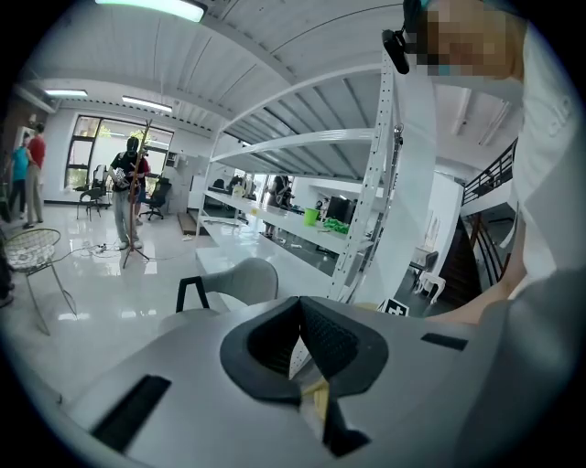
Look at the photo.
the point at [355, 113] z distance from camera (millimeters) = 765
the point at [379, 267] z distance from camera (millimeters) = 752
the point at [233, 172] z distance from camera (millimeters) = 4164
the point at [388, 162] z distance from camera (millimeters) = 602
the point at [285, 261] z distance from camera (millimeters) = 1173
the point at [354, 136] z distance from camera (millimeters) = 442
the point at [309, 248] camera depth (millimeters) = 3042
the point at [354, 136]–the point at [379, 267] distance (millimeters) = 722
